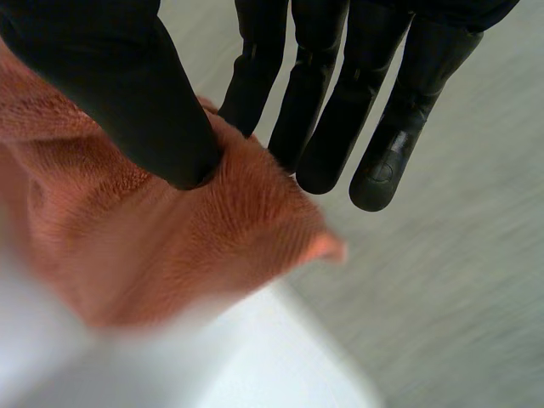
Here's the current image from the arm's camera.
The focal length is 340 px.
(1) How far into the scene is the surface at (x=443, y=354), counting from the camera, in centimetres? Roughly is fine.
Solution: 55 cm.
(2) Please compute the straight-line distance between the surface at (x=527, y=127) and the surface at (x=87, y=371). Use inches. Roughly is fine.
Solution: 24 in.
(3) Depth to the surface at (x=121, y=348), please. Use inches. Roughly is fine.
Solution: 12 in.
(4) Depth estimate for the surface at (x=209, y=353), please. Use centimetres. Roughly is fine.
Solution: 37 cm.
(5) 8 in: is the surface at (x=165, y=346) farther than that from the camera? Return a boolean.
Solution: True
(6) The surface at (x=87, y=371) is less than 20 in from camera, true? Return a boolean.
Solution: True
